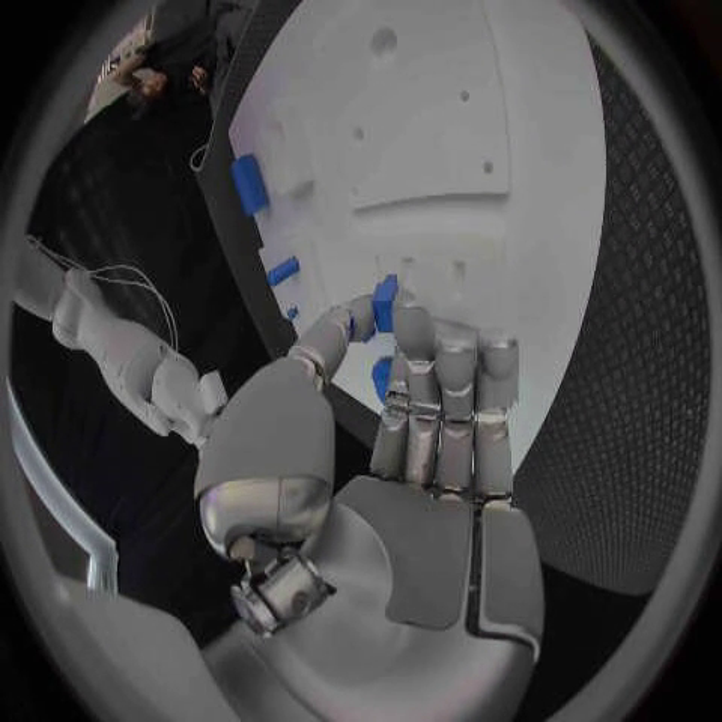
1. The spot at pixel (x=439, y=203) nearer to the lens than the spot at pixel (x=319, y=208)? True or false?
True
2. How distant is the spot at pixel (x=242, y=324) from the spot at pixel (x=319, y=208)?
63 centimeters
3. Judging from the image, how far is the spot at pixel (x=436, y=164) from the spot at pixel (x=197, y=331)?
76 centimeters
